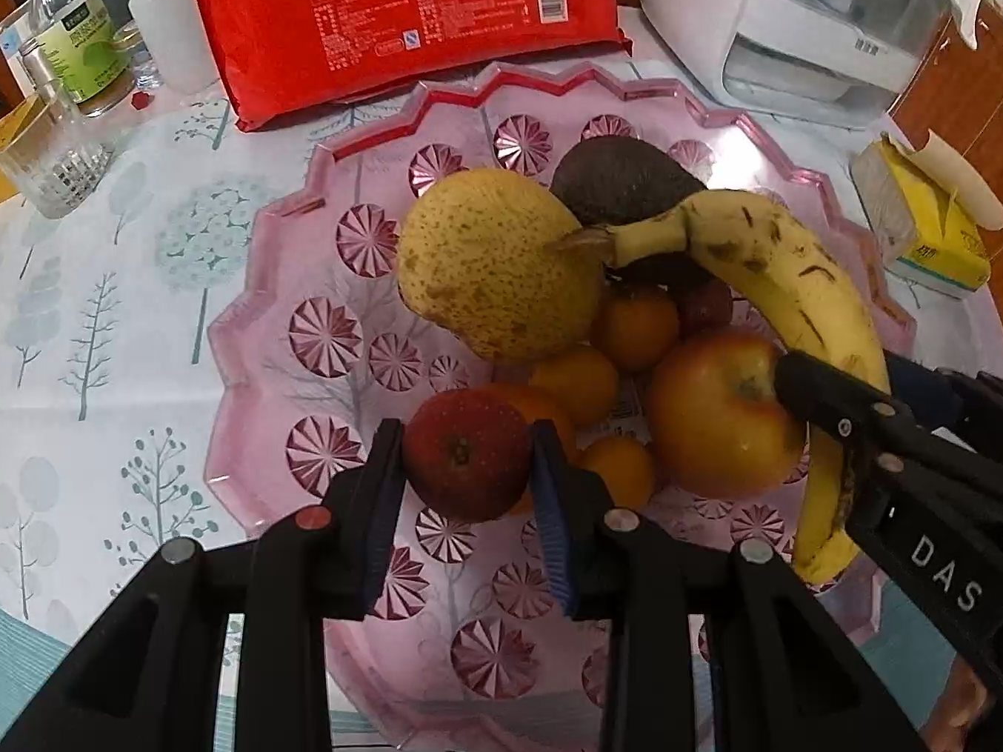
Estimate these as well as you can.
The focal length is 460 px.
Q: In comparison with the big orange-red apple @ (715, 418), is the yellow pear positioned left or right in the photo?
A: Left.
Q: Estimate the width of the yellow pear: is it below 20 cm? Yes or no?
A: Yes.
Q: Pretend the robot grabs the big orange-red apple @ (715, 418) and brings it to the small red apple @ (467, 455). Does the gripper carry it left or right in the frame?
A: Left.
